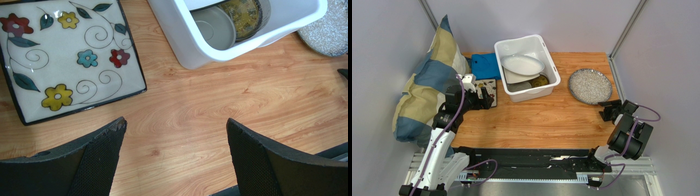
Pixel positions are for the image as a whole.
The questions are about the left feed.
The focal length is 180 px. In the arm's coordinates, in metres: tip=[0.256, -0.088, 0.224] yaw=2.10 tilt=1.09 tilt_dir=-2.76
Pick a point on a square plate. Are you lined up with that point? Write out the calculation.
Square plate: pixel (69, 57)
Spot straight below the gripper: (145, 129)
Offset right in the picture ≈ -0.148 m
Offset up in the picture ≈ 0.127 m
Picture right, in the arm's axes = (cos(yaw), sin(yaw)) = (cos(2.10), sin(2.10)) = (-0.505, 0.863)
Picture up, in the arm's axes = (-sin(yaw), cos(yaw)) = (-0.863, -0.505)
Move = offset right × picture right + offset up × picture up = -0.148 × (-0.505, 0.863) + 0.127 × (-0.863, -0.505) = (-0.035, -0.192) m
Goal = tip + move = (0.256, -0.088) + (-0.035, -0.192) = (0.221, -0.280) m
Length of the move = √((-0.035)² + (-0.192)²) = 0.195 m
Lined up (within 0.02 m)? 0.195 ≥ 0.02, so no
